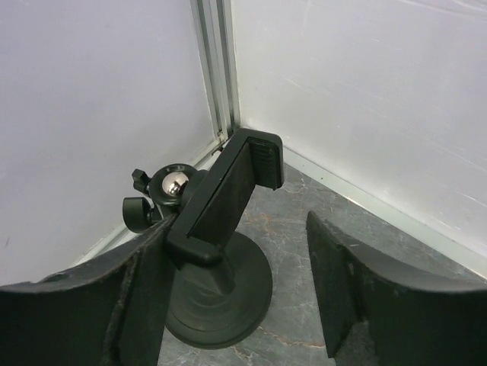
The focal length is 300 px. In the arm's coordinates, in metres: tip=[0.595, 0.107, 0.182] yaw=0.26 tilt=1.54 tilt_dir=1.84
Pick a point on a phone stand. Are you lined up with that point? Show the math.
Phone stand: at (222, 284)
Where the gripper would land, going straight down: (244, 221)
Error right in the picture: about -0.008 m
Error up in the picture: about -0.035 m
Picture right, in the arm's axes = (cos(yaw), sin(yaw)) = (cos(0.26), sin(0.26)) = (0.966, 0.257)
Picture up, in the arm's axes = (-sin(yaw), cos(yaw)) = (-0.257, 0.966)
Move = error right * picture right + error up * picture up = -0.008 * (0.966, 0.257) + (-0.035) * (-0.257, 0.966) = (0.001, -0.036) m
Goal = tip + move = (0.595, 0.107) + (0.001, -0.036) = (0.596, 0.071) m
Length of the move = sqrt(0.001^2 + (-0.036)^2) = 0.036 m
Lined up (within 0.02 m)? 0.036 >= 0.02, so no
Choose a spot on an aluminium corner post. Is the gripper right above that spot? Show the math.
Aluminium corner post: at (215, 69)
Where the gripper would land, going straight down: (244, 221)
Error right in the picture: about -0.040 m
Error up in the picture: about 0.252 m
Picture right, in the arm's axes = (cos(yaw), sin(yaw)) = (cos(0.26), sin(0.26)) = (0.966, 0.257)
Picture up, in the arm's axes = (-sin(yaw), cos(yaw)) = (-0.257, 0.966)
Move = error right * picture right + error up * picture up = -0.040 * (0.966, 0.257) + 0.252 * (-0.257, 0.966) = (-0.103, 0.233) m
Goal = tip + move = (0.595, 0.107) + (-0.103, 0.233) = (0.492, 0.340) m
Length of the move = sqrt((-0.103)^2 + 0.233^2) = 0.255 m
Lined up (within 0.02 m)? 0.255 >= 0.02, so no
